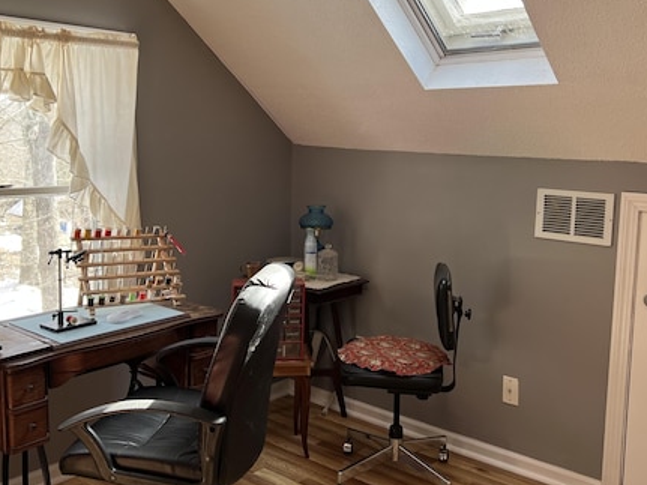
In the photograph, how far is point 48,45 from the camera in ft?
9.07

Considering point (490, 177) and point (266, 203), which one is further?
point (266, 203)

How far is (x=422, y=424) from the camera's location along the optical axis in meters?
3.59

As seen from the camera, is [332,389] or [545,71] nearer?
[545,71]

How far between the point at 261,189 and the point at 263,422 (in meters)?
1.72

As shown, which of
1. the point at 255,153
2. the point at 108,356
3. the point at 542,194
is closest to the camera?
the point at 108,356

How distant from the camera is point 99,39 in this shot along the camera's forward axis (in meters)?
2.91

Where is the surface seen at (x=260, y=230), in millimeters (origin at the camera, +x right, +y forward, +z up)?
(-321, 3833, 62)

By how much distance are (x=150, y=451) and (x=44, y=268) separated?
1148 millimetres

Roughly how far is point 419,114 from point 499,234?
0.62 meters

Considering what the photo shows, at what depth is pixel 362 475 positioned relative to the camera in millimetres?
3212

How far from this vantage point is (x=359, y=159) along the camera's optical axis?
3.68m

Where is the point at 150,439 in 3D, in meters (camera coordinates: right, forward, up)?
(-0.51, 2.25, -0.58)

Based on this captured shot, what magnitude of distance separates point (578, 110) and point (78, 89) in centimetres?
189

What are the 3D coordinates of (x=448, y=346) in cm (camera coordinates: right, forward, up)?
(49, 296, -40)

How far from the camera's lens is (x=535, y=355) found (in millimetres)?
3188

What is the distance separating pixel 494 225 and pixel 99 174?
5.44ft

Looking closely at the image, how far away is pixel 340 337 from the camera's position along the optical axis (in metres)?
3.86

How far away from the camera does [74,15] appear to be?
2.88m

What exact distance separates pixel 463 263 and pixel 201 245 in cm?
121

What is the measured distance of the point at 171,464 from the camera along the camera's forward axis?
212cm

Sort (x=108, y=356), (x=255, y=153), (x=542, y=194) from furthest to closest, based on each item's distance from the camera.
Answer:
(x=255, y=153), (x=542, y=194), (x=108, y=356)
